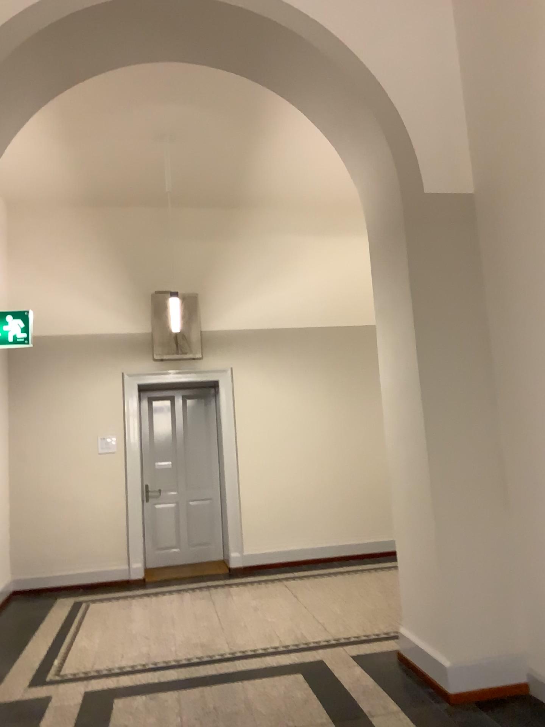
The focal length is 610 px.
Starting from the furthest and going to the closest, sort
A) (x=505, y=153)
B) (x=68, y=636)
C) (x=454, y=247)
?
(x=68, y=636) → (x=454, y=247) → (x=505, y=153)

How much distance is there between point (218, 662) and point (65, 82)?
4108 millimetres

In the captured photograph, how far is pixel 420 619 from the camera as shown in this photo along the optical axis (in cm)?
386

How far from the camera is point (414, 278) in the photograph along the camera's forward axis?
378cm

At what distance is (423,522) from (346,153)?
2.59 metres

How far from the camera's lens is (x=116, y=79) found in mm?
4754

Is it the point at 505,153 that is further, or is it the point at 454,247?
the point at 454,247

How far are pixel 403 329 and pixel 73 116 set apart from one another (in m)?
3.15

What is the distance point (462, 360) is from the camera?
3.73 m

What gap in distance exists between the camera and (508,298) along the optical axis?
3.60 m

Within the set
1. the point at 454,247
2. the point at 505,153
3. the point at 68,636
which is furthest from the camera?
the point at 68,636

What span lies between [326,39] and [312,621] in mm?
4312

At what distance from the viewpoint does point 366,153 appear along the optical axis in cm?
414

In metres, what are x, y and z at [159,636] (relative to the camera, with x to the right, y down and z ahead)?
(-0.92, 2.21, 4.88)

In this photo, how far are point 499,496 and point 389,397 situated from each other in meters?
0.90

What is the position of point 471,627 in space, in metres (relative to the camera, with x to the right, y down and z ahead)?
(1.14, 1.54, 3.52)

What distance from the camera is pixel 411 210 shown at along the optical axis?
381cm

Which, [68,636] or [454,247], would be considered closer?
[454,247]

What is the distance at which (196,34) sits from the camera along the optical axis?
4.07 m

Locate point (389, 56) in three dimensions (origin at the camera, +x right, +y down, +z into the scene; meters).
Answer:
(0.75, -1.99, 3.97)

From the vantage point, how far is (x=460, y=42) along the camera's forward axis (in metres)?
4.01

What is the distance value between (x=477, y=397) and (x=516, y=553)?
0.95 m
